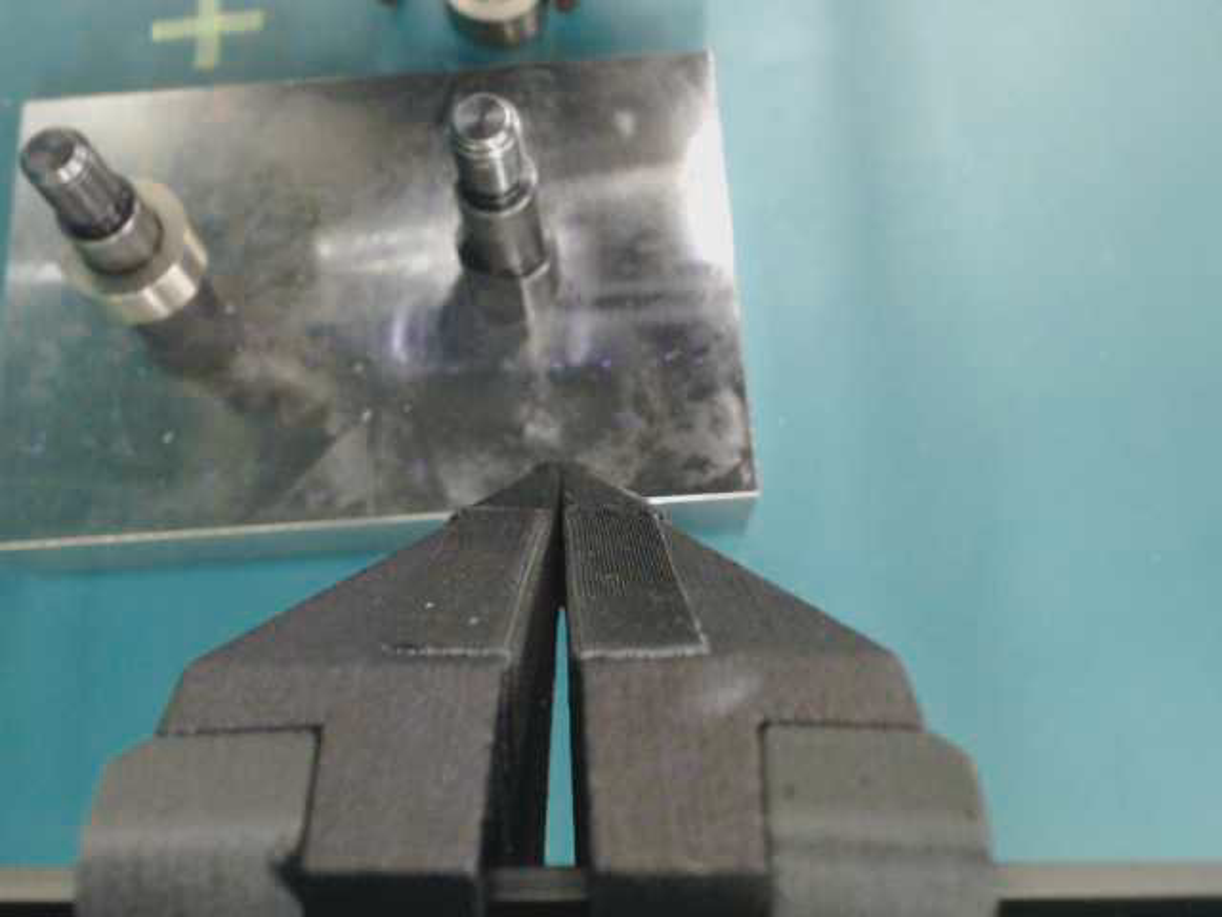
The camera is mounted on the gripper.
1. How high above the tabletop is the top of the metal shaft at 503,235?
7.8 centimeters
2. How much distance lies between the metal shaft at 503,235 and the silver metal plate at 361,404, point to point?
4.6 centimeters
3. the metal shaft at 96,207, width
1.2 centimeters
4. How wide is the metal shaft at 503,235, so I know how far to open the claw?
1.3 centimeters
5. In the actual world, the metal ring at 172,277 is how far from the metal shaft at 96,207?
2.4 centimeters
